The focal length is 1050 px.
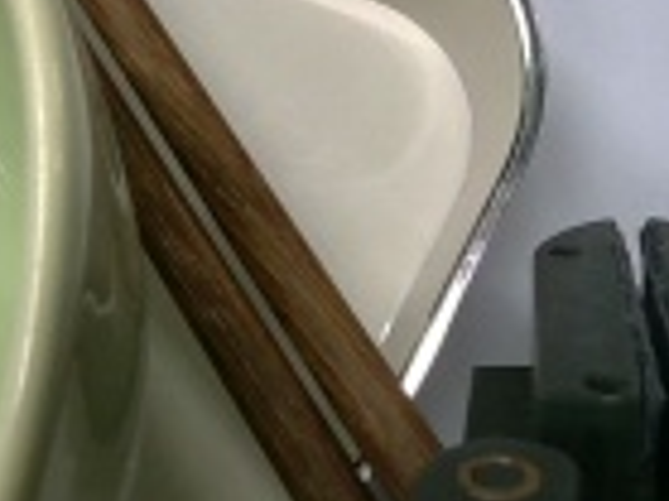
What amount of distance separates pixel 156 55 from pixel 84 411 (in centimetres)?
4.5

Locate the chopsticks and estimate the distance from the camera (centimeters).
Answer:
[223,248], 10.0 centimeters

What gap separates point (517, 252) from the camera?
0.13m

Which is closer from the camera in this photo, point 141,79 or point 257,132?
point 141,79

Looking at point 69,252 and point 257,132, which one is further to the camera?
point 257,132

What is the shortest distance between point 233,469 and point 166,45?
4.8 centimetres

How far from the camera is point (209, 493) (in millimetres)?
121

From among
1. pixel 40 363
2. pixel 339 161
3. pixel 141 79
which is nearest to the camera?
pixel 40 363

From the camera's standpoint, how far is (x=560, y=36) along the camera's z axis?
13.4 centimetres

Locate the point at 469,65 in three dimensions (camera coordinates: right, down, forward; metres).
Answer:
(0.017, -0.023, 0.129)

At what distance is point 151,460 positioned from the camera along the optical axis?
0.12 metres

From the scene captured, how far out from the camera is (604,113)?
130 millimetres

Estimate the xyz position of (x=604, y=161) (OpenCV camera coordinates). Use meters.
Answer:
(0.034, -0.011, 0.128)

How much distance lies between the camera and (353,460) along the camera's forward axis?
9.0 centimetres

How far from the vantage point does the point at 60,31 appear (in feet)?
0.22

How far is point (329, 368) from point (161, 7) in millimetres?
66

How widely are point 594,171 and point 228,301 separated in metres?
0.05

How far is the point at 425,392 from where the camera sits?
12.2 centimetres
